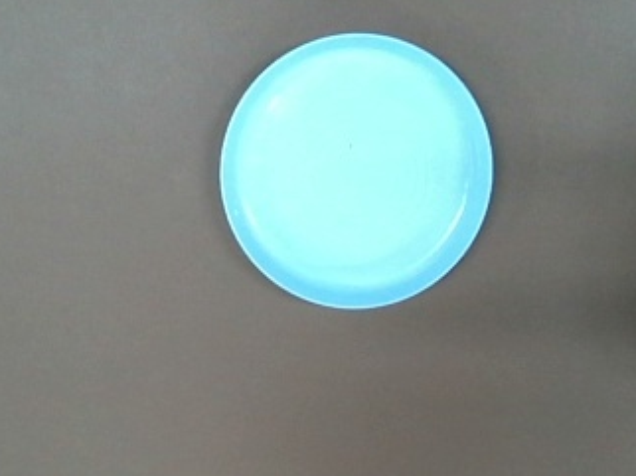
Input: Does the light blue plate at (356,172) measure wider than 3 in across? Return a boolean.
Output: True
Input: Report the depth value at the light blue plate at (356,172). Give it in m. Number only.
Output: 0.536
